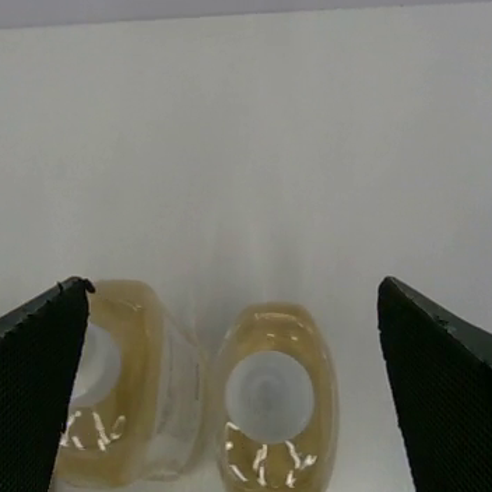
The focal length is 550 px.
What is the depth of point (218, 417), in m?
0.214
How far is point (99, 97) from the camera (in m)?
0.473
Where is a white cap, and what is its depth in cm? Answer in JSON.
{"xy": [270, 399], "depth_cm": 18.1}
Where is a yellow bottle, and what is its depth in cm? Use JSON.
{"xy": [137, 399], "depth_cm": 22.0}
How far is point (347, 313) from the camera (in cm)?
37.6
